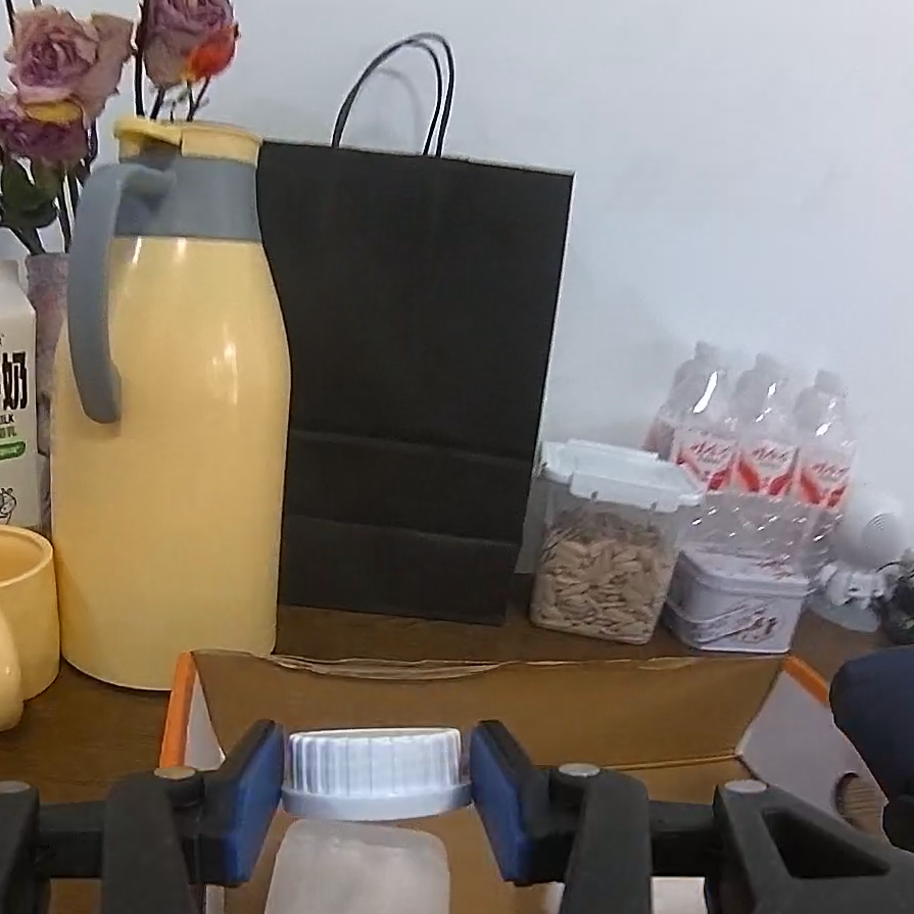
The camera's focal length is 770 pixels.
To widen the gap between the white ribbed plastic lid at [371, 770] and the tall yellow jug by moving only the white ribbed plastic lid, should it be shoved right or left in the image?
right

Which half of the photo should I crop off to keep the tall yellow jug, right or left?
right

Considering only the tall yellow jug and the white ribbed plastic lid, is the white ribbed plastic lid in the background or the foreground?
the foreground

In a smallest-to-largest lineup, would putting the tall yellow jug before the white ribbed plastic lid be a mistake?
yes

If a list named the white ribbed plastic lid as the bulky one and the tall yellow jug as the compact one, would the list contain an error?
yes

